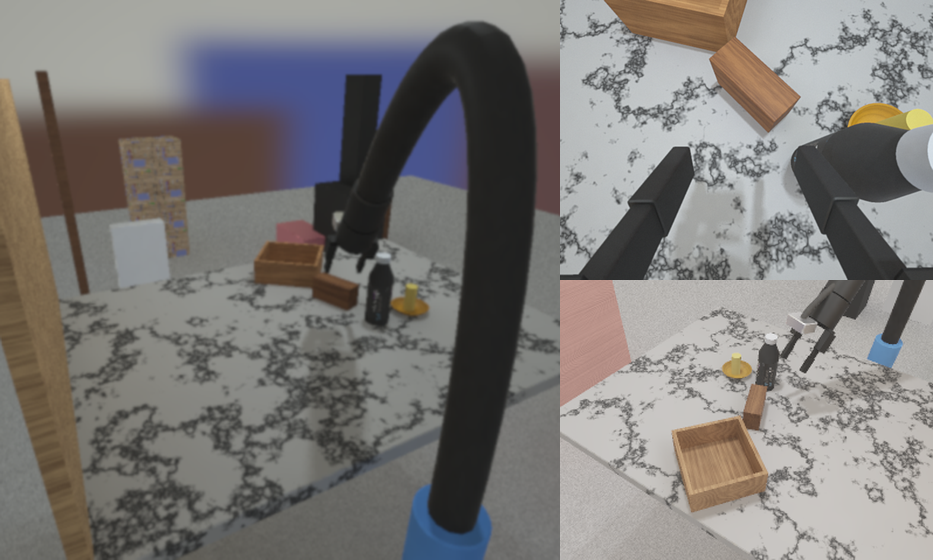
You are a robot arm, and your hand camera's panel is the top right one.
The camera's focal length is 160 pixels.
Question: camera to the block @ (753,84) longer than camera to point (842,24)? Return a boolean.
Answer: false

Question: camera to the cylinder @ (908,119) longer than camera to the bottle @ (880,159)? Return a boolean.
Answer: true

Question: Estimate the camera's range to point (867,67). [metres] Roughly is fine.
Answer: 0.23 m

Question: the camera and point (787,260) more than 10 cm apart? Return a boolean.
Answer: true

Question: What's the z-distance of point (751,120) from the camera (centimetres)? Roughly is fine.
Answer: 22 cm

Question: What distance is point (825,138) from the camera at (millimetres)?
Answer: 132 mm

